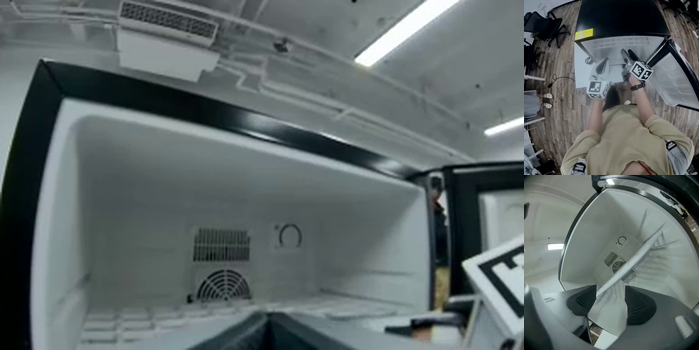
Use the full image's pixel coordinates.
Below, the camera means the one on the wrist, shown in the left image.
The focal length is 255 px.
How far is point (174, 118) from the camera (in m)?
0.15
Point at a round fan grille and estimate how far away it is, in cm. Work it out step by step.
Location: (222, 286)
Opposite edges: (198, 286), (246, 284)
Size in pixels = sqrt((246 - 198)^2 + (286 - 284)^2) = 48 px
Physical size ≈ 6.9 cm
Distance from the camera = focal length * physical size / size in pixels = 255 * 6.9 / 48 = 36.7 cm
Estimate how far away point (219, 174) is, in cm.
22.8
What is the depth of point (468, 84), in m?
3.19
